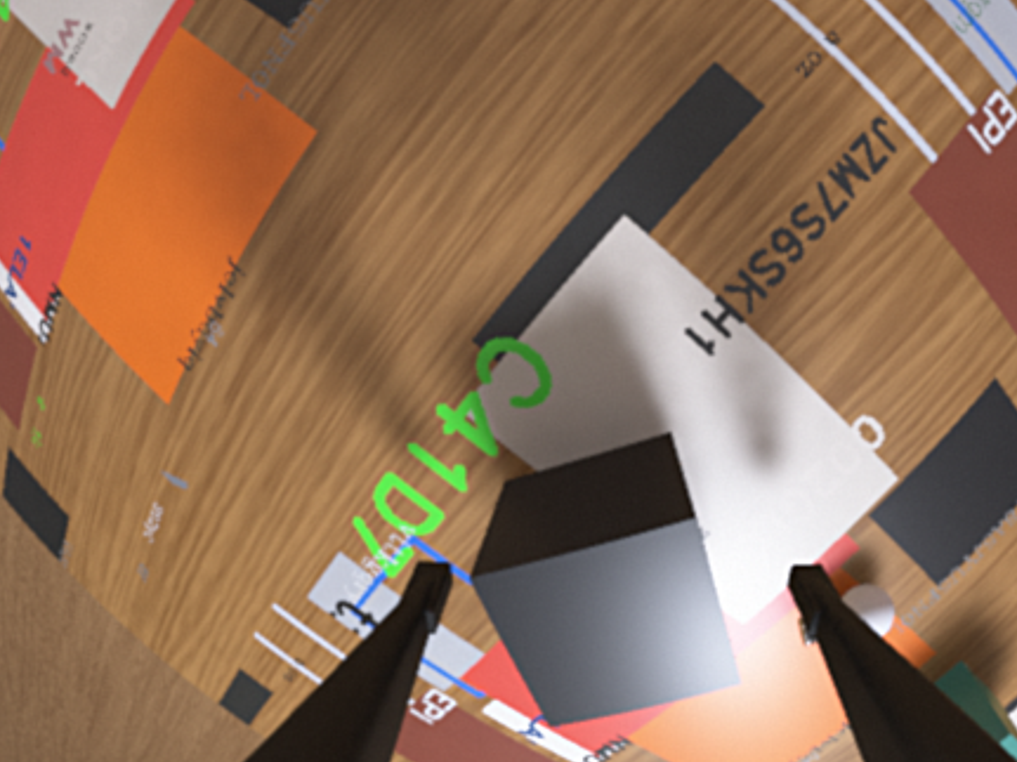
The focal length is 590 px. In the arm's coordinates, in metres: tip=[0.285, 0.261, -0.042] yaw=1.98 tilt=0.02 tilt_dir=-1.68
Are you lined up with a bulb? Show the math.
Bulb: at (867, 605)
Going straight down, the gripper lands at: (620, 527)
Offset right in the picture ≈ 0.088 m
Offset up in the picture ≈ -0.024 m
Picture right, in the arm's axes = (cos(yaw), sin(yaw)) = (cos(1.98), sin(1.98)) = (-0.398, 0.917)
Picture up, in the arm's axes = (-sin(yaw), cos(yaw)) = (-0.917, -0.398)
Move = offset right × picture right + offset up × picture up = 0.088 × (-0.398, 0.917) + (-0.024) × (-0.917, -0.398) = (-0.013, 0.090) m
Target = tip + move = (0.285, 0.261) + (-0.013, 0.090) = (0.272, 0.351) m
Length of the move = √((-0.013)² + 0.090²) = 0.091 m
Lined up (within 0.02 m)? 0.091 ≥ 0.02, so no
